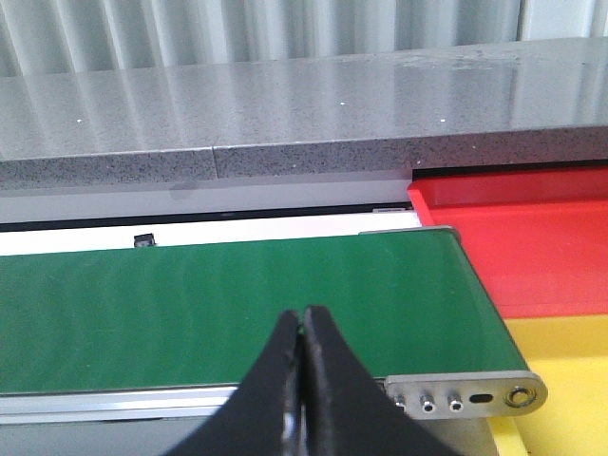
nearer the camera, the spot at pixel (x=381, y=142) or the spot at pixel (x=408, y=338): the spot at pixel (x=408, y=338)
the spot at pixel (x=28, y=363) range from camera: 275 mm
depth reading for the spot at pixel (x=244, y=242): 379 mm
